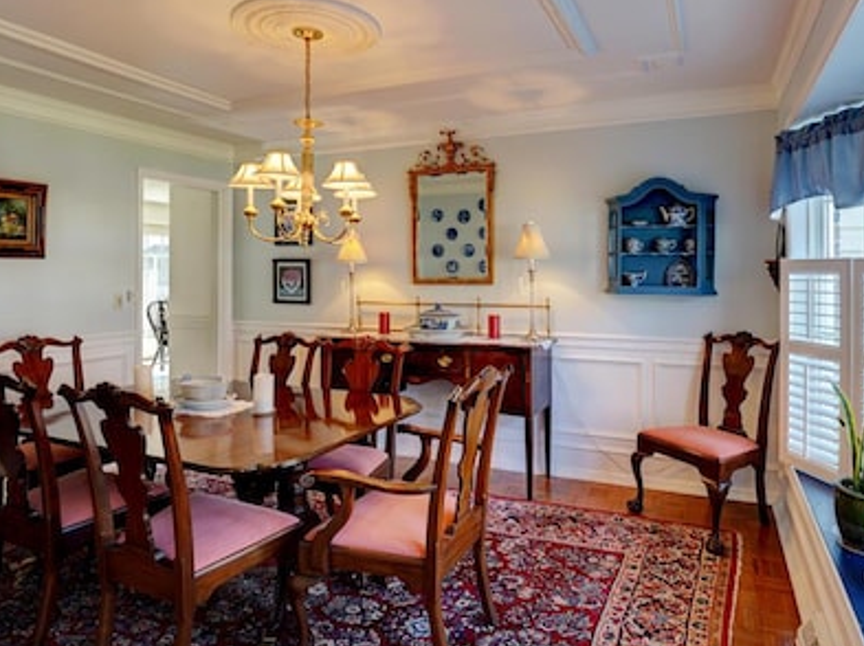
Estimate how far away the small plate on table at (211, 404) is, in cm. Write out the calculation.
Opposite edges: (178, 407), (236, 404)
Physical span ~ 25.3 cm
Span in the image = sqrt((236 - 178)**2 + (407 - 404)**2) = 58 px
Focal length ~ 600 px
Distance from the camera = focal length * physical span / span in the image = 600 * 25.3 / 58 = 261.7 cm
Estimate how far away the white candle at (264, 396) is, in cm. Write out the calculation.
Opposite edges: (263, 371), (263, 415)
Physical span ~ 19.0 cm
Span in the image = 415 - 371 = 44 px
Distance from the camera = focal length * physical span / span in the image = 600 * 19.0 / 44 = 259.1 cm
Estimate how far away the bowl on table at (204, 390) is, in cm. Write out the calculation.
Opposite edges: (174, 389), (227, 390)
Physical span ~ 23.1 cm
Span in the image = sqrt((227 - 174)**2 + (390 - 389)**2) = 53 px
Distance from the camera = focal length * physical span / span in the image = 600 * 23.1 / 53 = 261.5 cm
